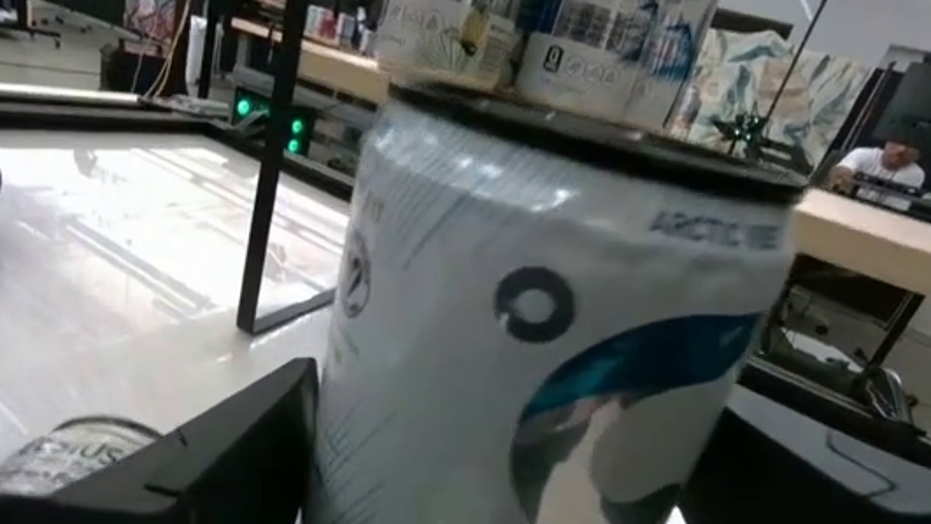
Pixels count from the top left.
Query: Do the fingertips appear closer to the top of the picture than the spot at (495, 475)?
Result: yes
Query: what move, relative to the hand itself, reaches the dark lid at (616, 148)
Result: right: 9 millimeters; up: 49 millimeters; back: 34 millimeters
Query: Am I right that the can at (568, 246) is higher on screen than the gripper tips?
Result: yes
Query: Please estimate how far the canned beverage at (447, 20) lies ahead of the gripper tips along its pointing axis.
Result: 152 millimeters
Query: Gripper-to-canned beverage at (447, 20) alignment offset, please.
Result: left: 6 millimeters; up: 77 millimeters
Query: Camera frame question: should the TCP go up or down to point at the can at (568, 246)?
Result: up
